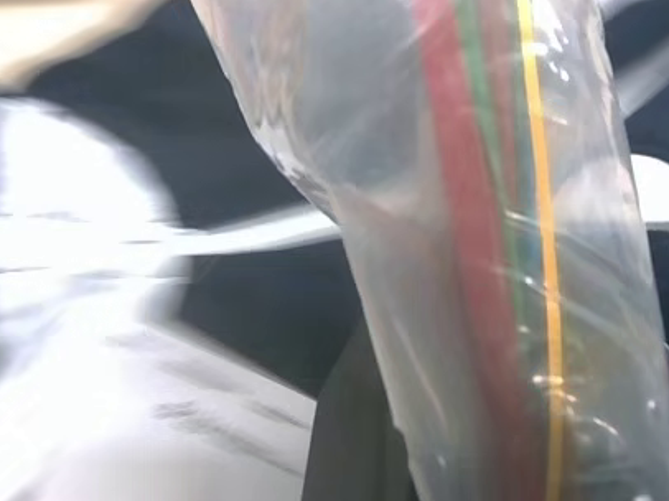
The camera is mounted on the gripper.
Tell me the distance between the camera and pixel (x=379, y=498).
A) 5.2 centimetres
B) 2.9 centimetres
C) 1.6 centimetres
A) 5.2 centimetres
Please estimate how far pixel (x=323, y=434) lies from pixel (x=330, y=424).
0.1 centimetres
What distance is pixel (x=323, y=434) from the camera at?
A) 11.7 centimetres
B) 2.9 centimetres
C) 23.8 centimetres
D) 5.8 centimetres
D) 5.8 centimetres
